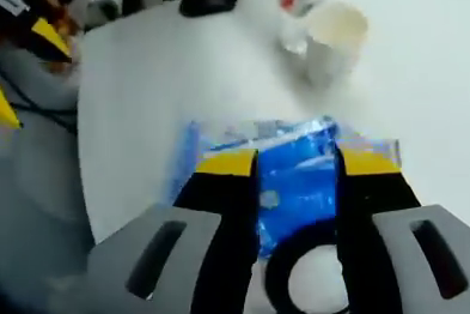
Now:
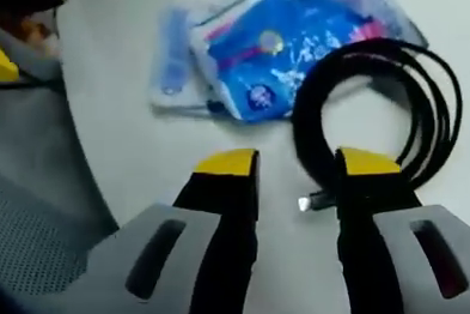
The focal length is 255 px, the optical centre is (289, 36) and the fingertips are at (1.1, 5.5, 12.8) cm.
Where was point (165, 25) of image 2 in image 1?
[180, 140]
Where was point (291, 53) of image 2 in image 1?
[285, 209]
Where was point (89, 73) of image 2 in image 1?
[100, 135]
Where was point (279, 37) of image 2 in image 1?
[278, 199]
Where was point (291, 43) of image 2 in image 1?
[288, 201]
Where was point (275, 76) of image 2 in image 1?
[266, 227]
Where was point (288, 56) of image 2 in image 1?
[282, 212]
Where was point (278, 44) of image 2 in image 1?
[275, 203]
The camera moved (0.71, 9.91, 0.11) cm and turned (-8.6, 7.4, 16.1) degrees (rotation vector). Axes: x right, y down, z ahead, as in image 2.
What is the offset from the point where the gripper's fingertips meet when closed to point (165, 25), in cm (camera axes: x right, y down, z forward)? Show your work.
In image 1: (180, 140)
Lens distortion: too large to triangulate
Depth by eye ≈ 20.2 cm
Right of the camera ≈ -10.7 cm
Down from the camera ≈ -0.9 cm
Offset = (right, down, depth) - fingertips = (-10.7, -0.9, 20.2) - (1.1, 5.5, 12.8) = (-11.8, -6.4, 7.4) cm
Between the fingers? no
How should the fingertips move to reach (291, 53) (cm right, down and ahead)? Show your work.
In image 1: (285, 209)
Lens distortion: too large to triangulate
Depth by eye ≈ 18.1 cm
Right of the camera = (x - centre x) * depth / focal length = (291 - 289) * 18.1 / 255 = 0.1 cm
Down from the camera = (y - centre y) * depth / focal length = (53 - 36) * 18.1 / 255 = 1.2 cm
Offset = (right, down, depth) - fingertips = (0.1, 1.2, 18.1) - (1.1, 5.5, 12.8) = (-1.0, -4.3, 5.3) cm
Between the fingers? no
